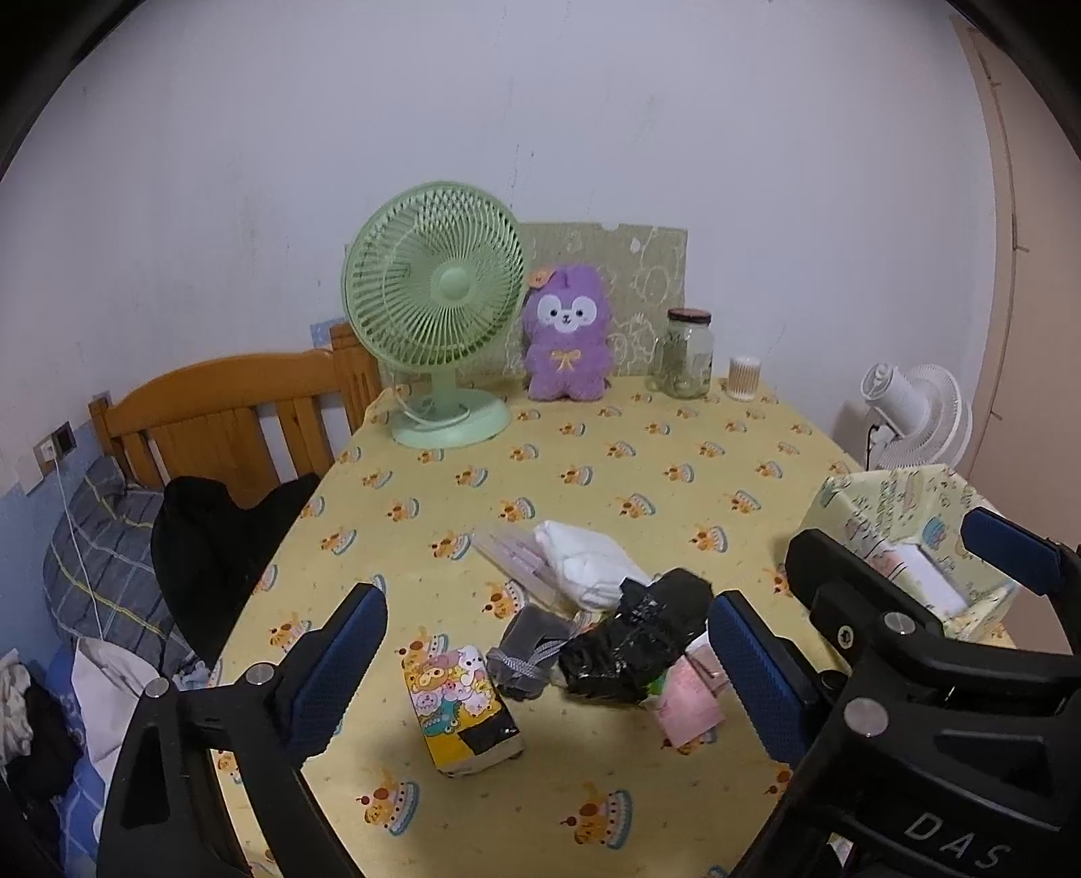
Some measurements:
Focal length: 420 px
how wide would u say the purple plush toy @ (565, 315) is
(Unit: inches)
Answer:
4.9
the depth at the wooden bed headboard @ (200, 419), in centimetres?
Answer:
68.5
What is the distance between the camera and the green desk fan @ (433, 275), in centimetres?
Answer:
37.6
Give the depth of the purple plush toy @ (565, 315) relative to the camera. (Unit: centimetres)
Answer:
60.3
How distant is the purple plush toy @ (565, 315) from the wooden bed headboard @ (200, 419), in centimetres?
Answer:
80.8
